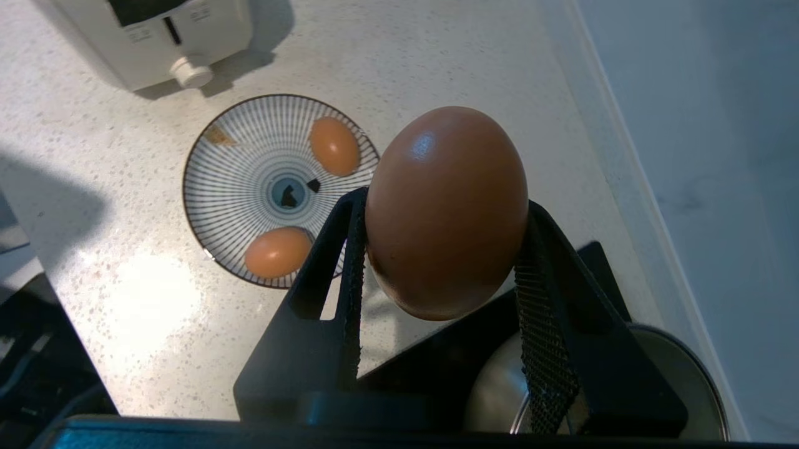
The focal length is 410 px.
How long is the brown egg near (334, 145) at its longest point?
~5.6 cm

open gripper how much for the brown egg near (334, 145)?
~3.9 cm

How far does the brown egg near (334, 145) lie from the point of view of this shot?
~35.8 cm

